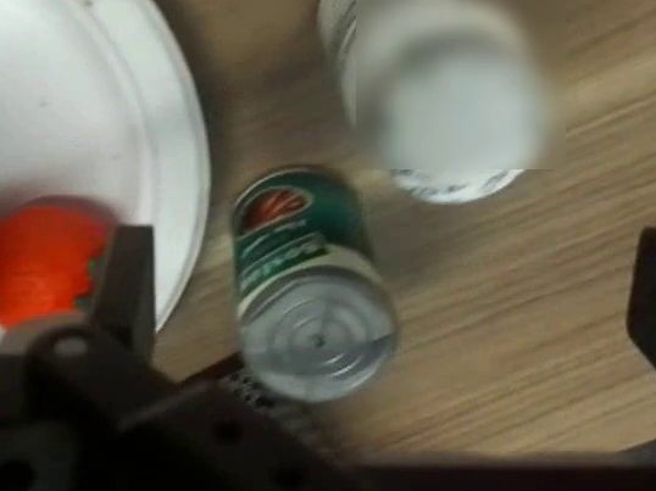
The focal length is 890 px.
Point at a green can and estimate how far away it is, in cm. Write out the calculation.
Position in the image: (298, 239)
Edge pixels: (269, 174), (339, 399)
Size in the image = sqrt((339 - 269)**2 + (399 - 174)**2) = 236 px
Physical size ~ 7.6 cm
Distance from the camera = focal length * physical size / size in the image = 890 * 7.6 / 236 = 28.7 cm
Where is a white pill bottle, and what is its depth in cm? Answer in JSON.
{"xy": [444, 93], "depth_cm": 20.0}
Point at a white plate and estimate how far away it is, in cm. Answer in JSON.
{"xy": [16, 81], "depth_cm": 28.3}
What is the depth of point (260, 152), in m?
0.30
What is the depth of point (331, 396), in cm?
26.5
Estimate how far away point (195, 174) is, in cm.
28.2
